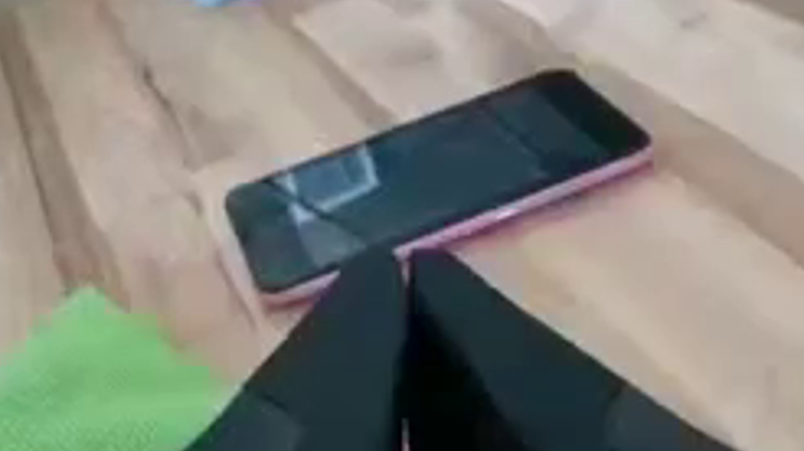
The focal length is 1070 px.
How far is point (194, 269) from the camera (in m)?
0.40
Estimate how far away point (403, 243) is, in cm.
37.5
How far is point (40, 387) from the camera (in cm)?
30.4
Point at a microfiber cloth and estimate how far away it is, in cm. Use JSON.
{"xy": [93, 406], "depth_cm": 29.5}
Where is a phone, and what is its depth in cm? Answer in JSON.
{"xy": [527, 145], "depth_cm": 40.4}
